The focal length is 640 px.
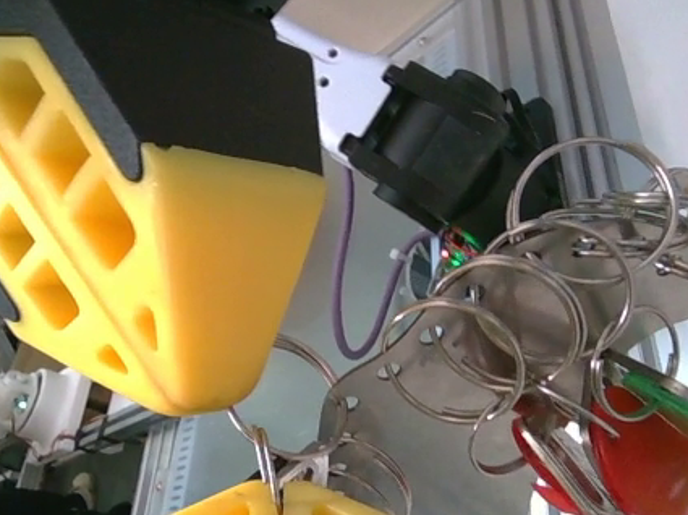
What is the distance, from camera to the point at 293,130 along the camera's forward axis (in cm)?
10.4

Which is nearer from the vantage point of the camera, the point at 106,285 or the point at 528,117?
the point at 106,285

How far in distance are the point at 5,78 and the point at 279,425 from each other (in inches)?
20.56

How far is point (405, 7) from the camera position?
68.4cm

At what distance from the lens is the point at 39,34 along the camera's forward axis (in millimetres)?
81

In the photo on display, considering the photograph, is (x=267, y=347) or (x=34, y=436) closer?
(x=267, y=347)

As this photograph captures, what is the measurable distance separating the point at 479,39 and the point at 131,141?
1.893ft

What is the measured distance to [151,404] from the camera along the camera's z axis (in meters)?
0.090

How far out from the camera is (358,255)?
0.599m

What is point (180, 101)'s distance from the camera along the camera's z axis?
8.6 cm

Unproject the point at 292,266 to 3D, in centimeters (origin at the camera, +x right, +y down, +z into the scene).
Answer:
(-0.8, 0.1, 9.9)

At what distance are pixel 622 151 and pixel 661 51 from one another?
7.3cm

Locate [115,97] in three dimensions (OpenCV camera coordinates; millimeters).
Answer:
(-29, -20, 78)

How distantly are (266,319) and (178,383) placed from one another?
17 millimetres

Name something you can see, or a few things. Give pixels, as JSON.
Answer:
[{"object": "red key", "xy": [645, 481]}]

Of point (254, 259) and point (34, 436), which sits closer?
point (254, 259)

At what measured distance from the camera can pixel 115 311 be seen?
8.9 centimetres

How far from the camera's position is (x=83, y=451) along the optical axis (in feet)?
2.915
